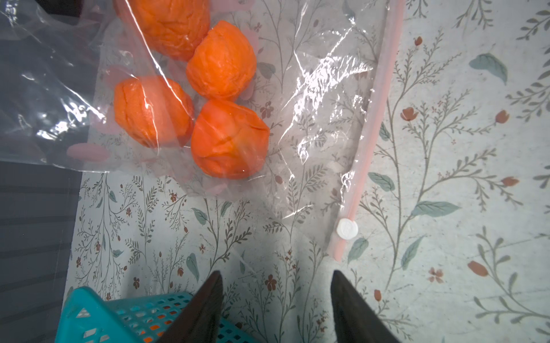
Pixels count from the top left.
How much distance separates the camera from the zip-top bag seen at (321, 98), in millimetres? Roughly 201 millimetres from the viewpoint.
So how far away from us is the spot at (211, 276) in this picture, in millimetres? Close to 89 millimetres.
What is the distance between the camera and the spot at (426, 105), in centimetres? Estimated at 16.1 centimetres.
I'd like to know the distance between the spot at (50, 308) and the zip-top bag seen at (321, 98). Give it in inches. It's about 25.8 inches.
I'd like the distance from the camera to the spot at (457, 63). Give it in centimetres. Looks like 15.5 centimetres.
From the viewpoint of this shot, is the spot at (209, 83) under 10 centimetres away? no
